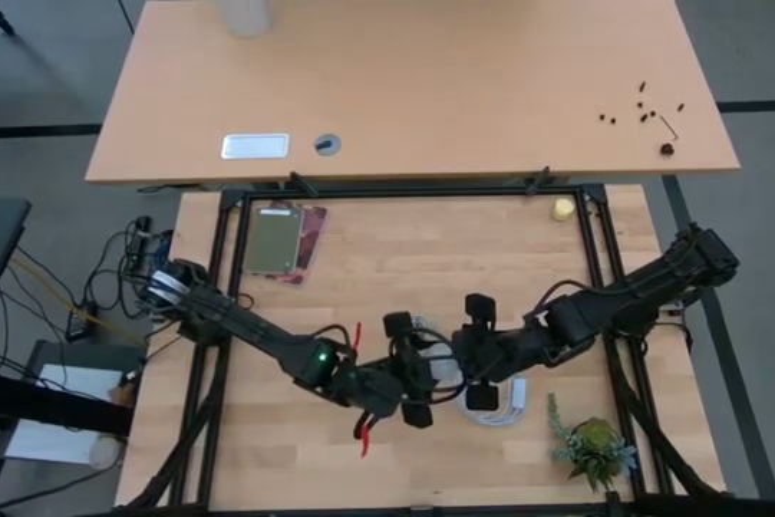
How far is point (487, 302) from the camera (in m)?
0.769
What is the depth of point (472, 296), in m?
0.760
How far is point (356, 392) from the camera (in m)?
0.612
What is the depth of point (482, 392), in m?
0.708
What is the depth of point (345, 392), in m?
0.650
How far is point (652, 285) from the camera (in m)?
0.628
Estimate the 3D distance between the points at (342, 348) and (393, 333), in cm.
10.1
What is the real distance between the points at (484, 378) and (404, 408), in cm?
14.2
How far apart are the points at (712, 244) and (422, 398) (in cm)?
49.8
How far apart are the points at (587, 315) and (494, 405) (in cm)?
21.3
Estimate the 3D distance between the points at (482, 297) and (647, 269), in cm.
25.1
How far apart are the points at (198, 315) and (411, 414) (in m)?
0.356
